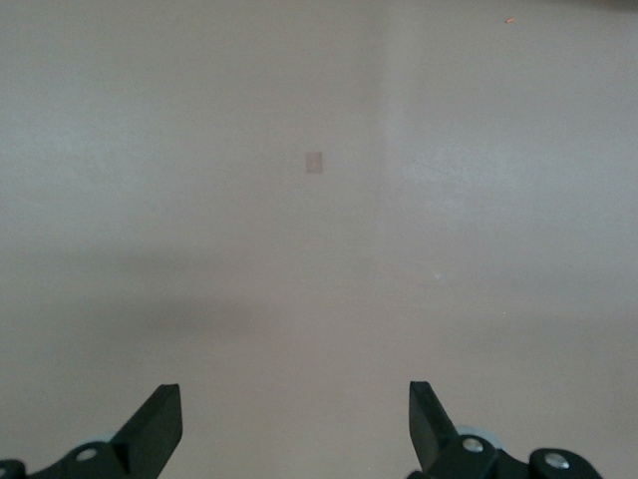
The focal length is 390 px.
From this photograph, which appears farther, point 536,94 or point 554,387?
point 554,387

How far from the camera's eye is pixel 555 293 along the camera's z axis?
22.80 inches

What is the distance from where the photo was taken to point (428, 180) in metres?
0.550

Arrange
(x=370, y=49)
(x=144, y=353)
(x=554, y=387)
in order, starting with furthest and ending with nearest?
(x=554, y=387), (x=144, y=353), (x=370, y=49)

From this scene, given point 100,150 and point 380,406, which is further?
point 380,406

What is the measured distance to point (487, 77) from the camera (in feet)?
1.758

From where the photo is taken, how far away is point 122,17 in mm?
505

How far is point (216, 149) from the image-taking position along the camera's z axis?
0.531 metres

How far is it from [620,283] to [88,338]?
0.796m

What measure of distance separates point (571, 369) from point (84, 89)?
81.8 cm

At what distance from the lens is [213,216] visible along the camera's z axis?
0.542 m

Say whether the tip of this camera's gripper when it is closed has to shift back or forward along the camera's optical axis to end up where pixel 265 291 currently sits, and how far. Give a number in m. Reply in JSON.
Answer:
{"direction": "forward", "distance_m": 0.395}

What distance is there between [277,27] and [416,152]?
25.3 centimetres

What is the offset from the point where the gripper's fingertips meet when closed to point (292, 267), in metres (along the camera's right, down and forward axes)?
(-0.032, -0.028, 0.392)

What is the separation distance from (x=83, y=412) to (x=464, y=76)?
73.4 cm

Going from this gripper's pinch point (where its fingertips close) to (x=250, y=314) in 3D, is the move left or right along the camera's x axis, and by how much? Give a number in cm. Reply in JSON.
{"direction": "left", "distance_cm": 9.4}

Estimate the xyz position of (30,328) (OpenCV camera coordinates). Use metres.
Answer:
(-0.418, 0.122, 0.549)

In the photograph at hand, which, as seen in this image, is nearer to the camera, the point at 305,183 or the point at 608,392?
the point at 305,183

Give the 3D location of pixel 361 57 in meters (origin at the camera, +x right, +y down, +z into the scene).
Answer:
(0.054, -0.254, 0.525)

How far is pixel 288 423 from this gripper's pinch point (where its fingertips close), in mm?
473

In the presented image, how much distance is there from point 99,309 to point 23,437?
0.227 m

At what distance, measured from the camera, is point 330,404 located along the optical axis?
58.5 cm

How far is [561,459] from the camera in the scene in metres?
0.093

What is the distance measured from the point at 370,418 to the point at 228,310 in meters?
0.272

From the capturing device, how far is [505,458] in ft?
0.347

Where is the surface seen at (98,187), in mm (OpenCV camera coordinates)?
(-309, -78, 530)

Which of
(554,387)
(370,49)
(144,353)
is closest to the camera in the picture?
(370,49)
